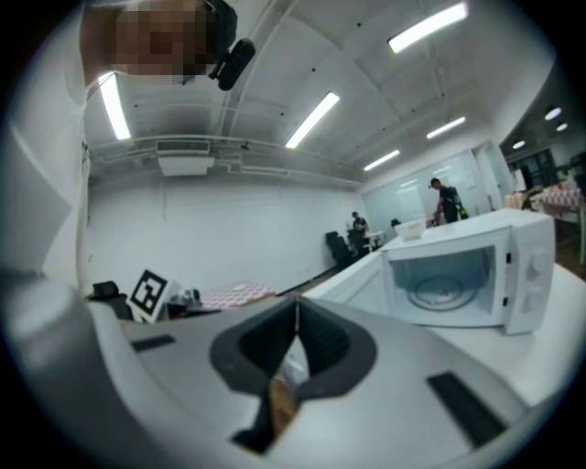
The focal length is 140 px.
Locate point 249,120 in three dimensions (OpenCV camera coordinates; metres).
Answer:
(-0.995, -2.311, 2.374)

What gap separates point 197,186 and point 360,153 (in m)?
5.14

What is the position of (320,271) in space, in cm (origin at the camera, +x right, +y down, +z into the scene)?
(64.4, 115.3, 366.8)

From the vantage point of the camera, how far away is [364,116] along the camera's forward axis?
2.87 m

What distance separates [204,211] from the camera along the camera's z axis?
8.419ft

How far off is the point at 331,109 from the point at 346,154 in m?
2.41

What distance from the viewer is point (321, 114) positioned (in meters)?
1.72

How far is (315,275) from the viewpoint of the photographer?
11.682ft

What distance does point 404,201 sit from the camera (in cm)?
415.7

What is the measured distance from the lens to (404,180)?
409.8 centimetres

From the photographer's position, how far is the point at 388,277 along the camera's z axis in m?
0.35

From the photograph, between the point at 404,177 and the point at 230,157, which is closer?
the point at 230,157

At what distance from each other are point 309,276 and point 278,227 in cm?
149.1

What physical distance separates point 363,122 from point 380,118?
564 millimetres

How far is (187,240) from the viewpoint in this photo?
227.1 cm

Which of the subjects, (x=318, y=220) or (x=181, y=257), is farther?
(x=318, y=220)

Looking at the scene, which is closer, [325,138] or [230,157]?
[230,157]

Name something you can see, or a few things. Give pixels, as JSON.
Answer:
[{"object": "open microwave", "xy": [475, 274]}]
